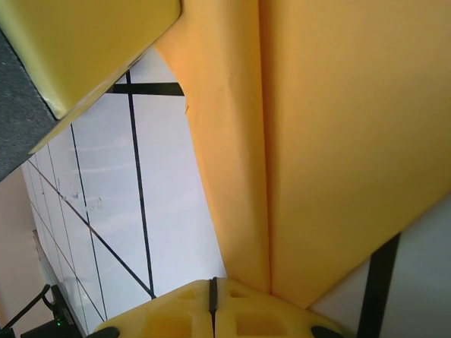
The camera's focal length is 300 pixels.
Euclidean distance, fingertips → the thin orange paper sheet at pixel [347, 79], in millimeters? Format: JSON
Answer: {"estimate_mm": 71}
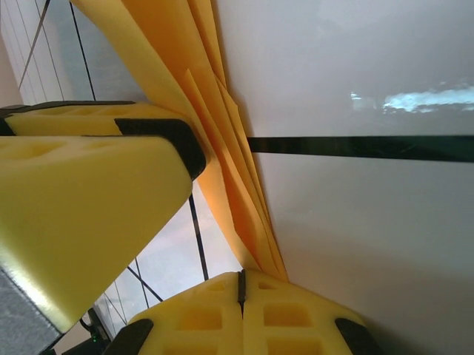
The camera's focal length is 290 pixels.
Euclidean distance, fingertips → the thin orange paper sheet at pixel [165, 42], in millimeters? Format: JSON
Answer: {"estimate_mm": 77}
